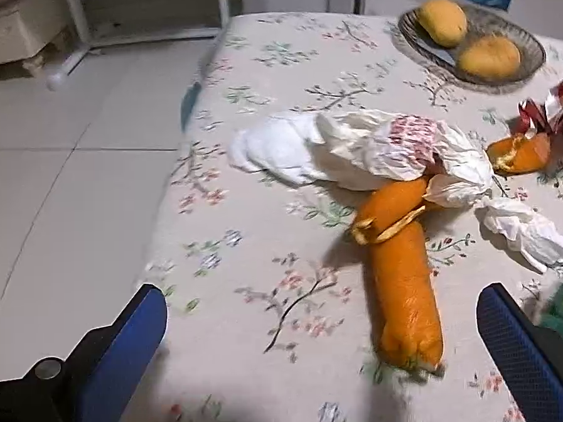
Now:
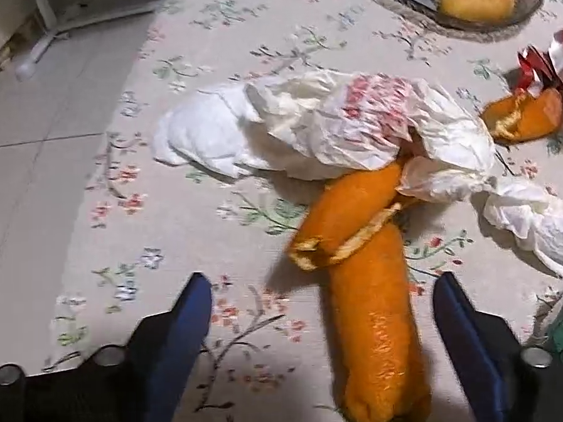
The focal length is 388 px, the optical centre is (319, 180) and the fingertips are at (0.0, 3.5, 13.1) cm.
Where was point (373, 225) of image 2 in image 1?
[407, 219]
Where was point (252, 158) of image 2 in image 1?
[314, 170]
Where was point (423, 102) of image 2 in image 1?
[444, 136]
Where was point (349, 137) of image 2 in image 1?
[393, 157]
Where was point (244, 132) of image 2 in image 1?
[308, 150]
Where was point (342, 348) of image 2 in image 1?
[380, 307]
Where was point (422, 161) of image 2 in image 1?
[441, 176]
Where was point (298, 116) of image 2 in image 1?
[354, 141]
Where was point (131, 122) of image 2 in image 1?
[210, 134]
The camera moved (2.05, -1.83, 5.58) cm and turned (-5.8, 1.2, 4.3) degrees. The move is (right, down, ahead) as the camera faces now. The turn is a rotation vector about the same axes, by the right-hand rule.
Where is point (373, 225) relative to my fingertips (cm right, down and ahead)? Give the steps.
Match in image 1: (407, 219)
Lens distortion: small
Corrected for the turn = (407, 219) rotated by (5.8, -1.2, -4.3) degrees = (399, 173)
Shift in y = 173 − 225 = -52 px
Pixels from centre = 173 − 180 = -7 px
Depth = (focal length × move down − pixels from centre × move ahead) ÷ shift = (388 × (-1.83) − (-7) × 5.58) ÷ (-52) = (-710.04 − (-39.06)) ÷ (-52) = -670.98 ÷ (-52) = 12.9 cm
Right of the camera = (x − centre x) × depth ÷ focal length = (373 − 319) × 12.9 ÷ 388 = 1.8 cm
Down from the camera = (y − centre y) × depth ÷ focal length = (225 − 180) × 12.9 ÷ 388 = 1.5 cm
From the fingertips = (right, down, depth) − fingertips = (1.8, 1.5, 12.9) − (0.0, 3.5, 13.1) = (1.8, -2.0, -0.2) cm
Between the fingers? no
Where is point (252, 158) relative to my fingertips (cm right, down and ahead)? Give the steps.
Match in image 1: (314, 170)
Lens distortion: small
Corrected for the turn = (314, 170) rotated by (5.8, -1.2, -4.3) degrees = (304, 131)
Shift in x = 304 − 252 = 52 px
Pixels from centre = 304 − 319 = -15 px
Depth = (focal length × move right − pixels from centre × move ahead) ÷ shift = (388 × 2.05 − (-15) × 5.58) ÷ 52 = (795.4 − (-83.7)) ÷ 52 = 879.1 ÷ 52 = 16.9 cm
Right of the camera = (x − centre x) × depth ÷ focal length = (252 − 319) × 16.9 ÷ 388 = -2.9 cm
Down from the camera = (y − centre y) × depth ÷ focal length = (158 − 180) × 16.9 ÷ 388 = -1.0 cm
From the fingertips = (right, down, depth) − fingertips = (-2.9, -1.0, 16.9) − (0.0, 3.5, 13.1) = (-2.9, -4.5, 3.8) cm
Between the fingers? no
